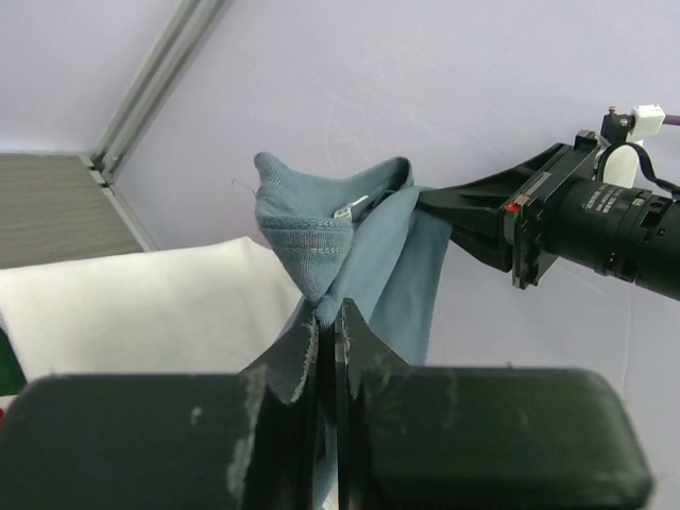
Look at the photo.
(1) depth of point (x=58, y=77)
Solution: 43.3 centimeters.
(2) Taking depth into account, what's the distance between point (x=226, y=140) and point (x=288, y=231)?
Solution: 41.0 centimeters.
(3) How far does point (x=425, y=89) lie from the point of view of this shot?
Solution: 39.5 centimeters.
